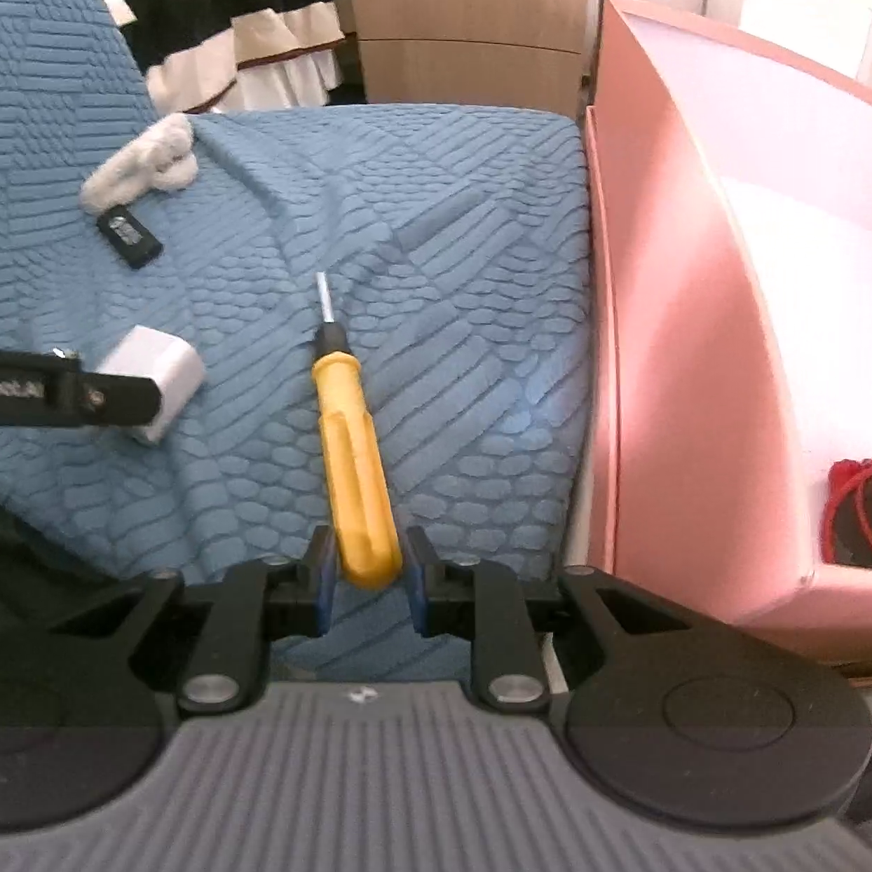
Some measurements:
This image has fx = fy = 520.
Question: Can you measure the small screwdriver at (362,520) to the pink box at (755,181)?
Answer: Going straight from the small screwdriver at (362,520) to the pink box at (755,181) covers 38.2 centimeters.

Question: Ignore everything else; how wide is the small screwdriver at (362,520)?
Answer: Measured across, the small screwdriver at (362,520) comes to 1.9 centimeters.

Question: Give the depth of the pink box at (755,181) relative to the camera.
Answer: The range from the camera to the pink box at (755,181) is 28.0 centimeters.

